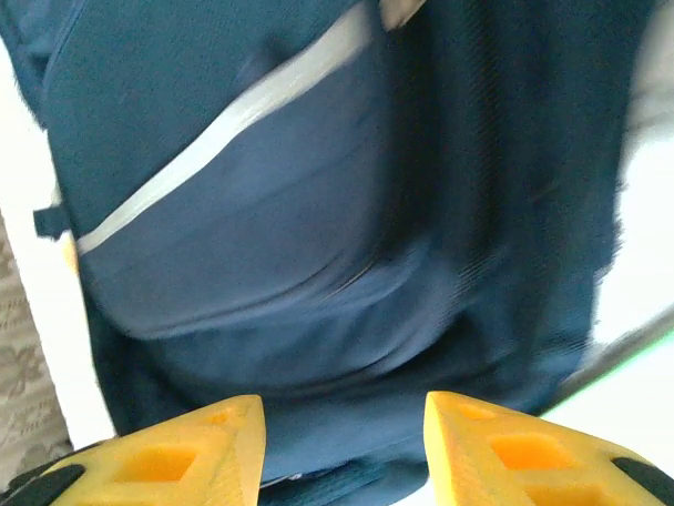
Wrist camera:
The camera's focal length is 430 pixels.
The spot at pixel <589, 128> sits 13.3 cm from the camera.
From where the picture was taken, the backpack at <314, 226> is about 15.9 cm away.
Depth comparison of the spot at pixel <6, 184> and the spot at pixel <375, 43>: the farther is the spot at pixel <6, 184>.
